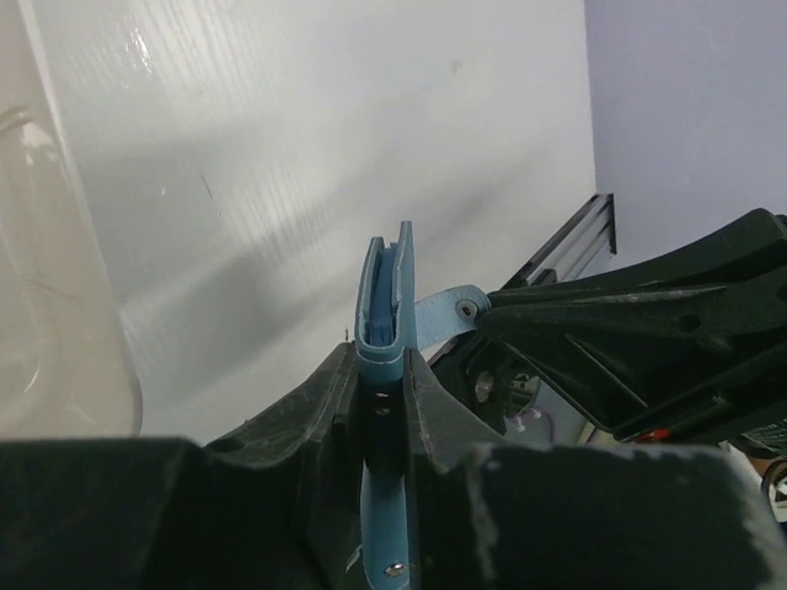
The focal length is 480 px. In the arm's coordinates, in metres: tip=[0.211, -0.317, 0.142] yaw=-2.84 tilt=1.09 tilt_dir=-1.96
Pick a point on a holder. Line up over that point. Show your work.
Holder: at (385, 289)
Going straight down, the gripper lands at: (179, 304)
Offset right in the image ≈ -0.001 m
Offset up in the image ≈ 0.019 m
Image right, in the arm's axes = (cos(yaw), sin(yaw)) = (cos(-2.84), sin(-2.84)) = (-0.955, -0.297)
Image up, in the arm's axes = (-sin(yaw), cos(yaw)) = (0.297, -0.955)
Move = offset right * image right + offset up * image up = -0.001 * (-0.955, -0.297) + 0.019 * (0.297, -0.955) = (0.007, -0.018) m
New position = tip + move = (0.211, -0.317) + (0.007, -0.018) = (0.218, -0.335) m
Distance to move = sqrt(0.007^2 + (-0.018)^2) = 0.019 m
Lined up to begin with (within 0.02 m)? 0.019 < 0.02, so yes
